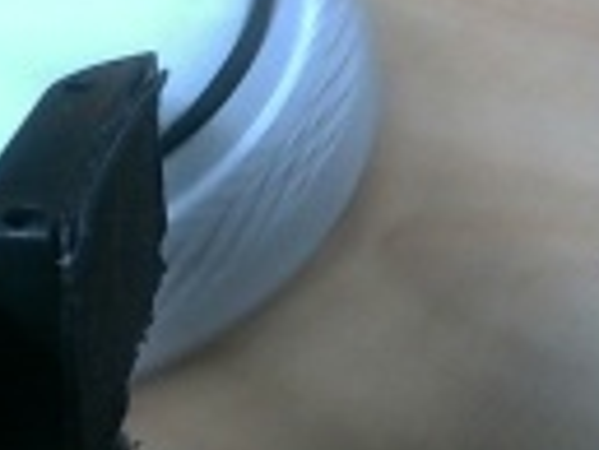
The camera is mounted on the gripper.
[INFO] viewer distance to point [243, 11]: 12.5 centimetres
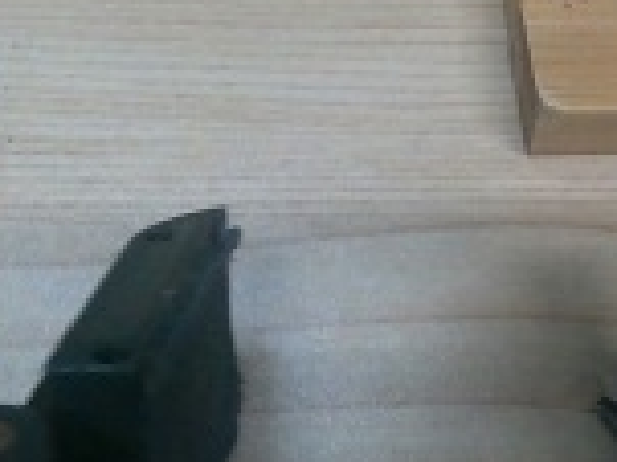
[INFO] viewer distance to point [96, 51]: 13.6 centimetres
